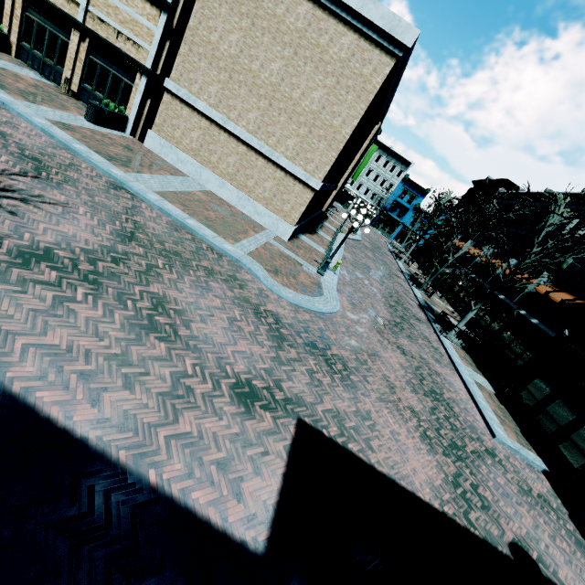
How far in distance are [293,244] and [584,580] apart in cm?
1511

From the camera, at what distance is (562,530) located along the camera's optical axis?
822 cm

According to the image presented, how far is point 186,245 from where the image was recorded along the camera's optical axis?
9.61m

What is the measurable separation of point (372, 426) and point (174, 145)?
1628 centimetres

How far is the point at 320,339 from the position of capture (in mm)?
9438

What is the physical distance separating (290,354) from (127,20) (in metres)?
17.9

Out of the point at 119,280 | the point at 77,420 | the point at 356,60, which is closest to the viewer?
the point at 77,420

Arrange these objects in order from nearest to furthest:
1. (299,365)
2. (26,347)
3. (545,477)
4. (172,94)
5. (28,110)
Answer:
(26,347) → (299,365) → (545,477) → (28,110) → (172,94)

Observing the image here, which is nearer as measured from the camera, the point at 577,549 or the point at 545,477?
the point at 577,549

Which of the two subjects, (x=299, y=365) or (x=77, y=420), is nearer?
(x=77, y=420)

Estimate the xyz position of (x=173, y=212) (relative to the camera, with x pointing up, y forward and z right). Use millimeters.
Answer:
(2937, 10742, -4381)

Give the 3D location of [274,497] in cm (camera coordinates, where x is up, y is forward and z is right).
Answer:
(-318, 453, -28)

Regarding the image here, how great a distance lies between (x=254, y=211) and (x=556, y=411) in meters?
16.3

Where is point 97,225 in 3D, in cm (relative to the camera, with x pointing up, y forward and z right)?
(178, 777, -518)

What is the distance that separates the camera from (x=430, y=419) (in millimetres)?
9195

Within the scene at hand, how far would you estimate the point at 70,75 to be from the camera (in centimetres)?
1538

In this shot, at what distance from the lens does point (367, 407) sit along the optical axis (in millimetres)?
7855

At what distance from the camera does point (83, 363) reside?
15.0 feet

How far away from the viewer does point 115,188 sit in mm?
10094

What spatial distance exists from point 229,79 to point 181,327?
44.3 feet

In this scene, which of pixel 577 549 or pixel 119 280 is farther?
pixel 577 549

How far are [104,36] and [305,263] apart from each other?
1510cm

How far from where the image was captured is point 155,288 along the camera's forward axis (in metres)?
7.00
